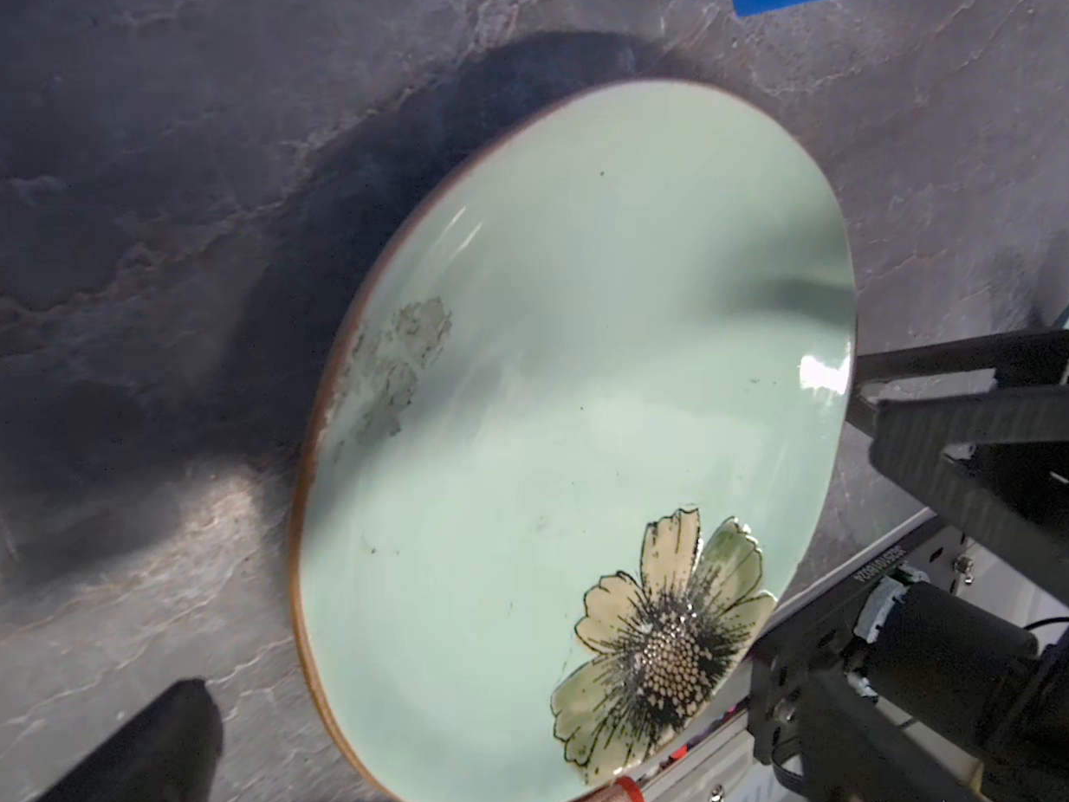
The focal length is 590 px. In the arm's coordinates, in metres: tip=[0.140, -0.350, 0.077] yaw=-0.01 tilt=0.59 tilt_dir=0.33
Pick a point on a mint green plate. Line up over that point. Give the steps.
Mint green plate: pixel (584, 396)
Where the gripper would land: (371, 567)
Gap right in the image ≈ 0.065 m
Gap up in the image ≈ 0.027 m
Image right, in the arm's axes = (cos(yaw), sin(yaw)) = (cos(-0.01), sin(-0.01)) = (1.000, -0.010)
Image up, in the arm's axes = (-sin(yaw), cos(yaw)) = (0.010, 1.000)
Move = gap right × image right + gap up × image up = 0.065 × (1.000, -0.010) + 0.027 × (0.010, 1.000) = (0.065, 0.026) m
Target = tip + move = (0.140, -0.350) + (0.065, 0.026) = (0.205, -0.324) m
Distance to move = √(0.065² + 0.026²) = 0.070 m
Already lined up (within 0.02 m)? 0.070 ≥ 0.02, so no
